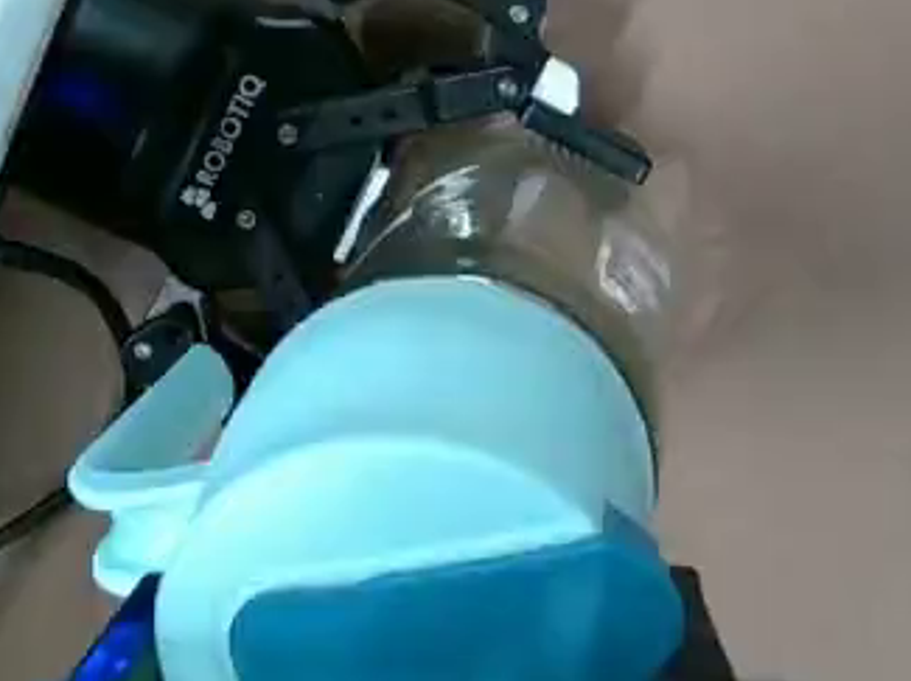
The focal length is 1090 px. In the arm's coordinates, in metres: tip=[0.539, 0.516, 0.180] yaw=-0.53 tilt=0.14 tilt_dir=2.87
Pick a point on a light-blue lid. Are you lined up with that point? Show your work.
Light-blue lid: at (413, 584)
Spot straight below the gripper: (423, 603)
Gap right in the picture ≈ 0.005 m
Gap up in the picture ≈ 0.019 m
Picture right, in the arm's axes = (cos(yaw), sin(yaw)) = (cos(-0.53), sin(-0.53)) = (0.863, -0.506)
Picture up, in the arm's axes = (-sin(yaw), cos(yaw)) = (0.506, 0.863)
Move = gap right × picture right + gap up × picture up = 0.005 × (0.863, -0.506) + 0.019 × (0.506, 0.863) = (0.014, 0.014) m
New position = tip + move = (0.539, 0.516) + (0.014, 0.014) = (0.553, 0.530) m
Length of the move = √(0.014² + 0.014²) = 0.01980 m
Lined up (within 0.02 m)? 0.01980 < 0.02, so yes
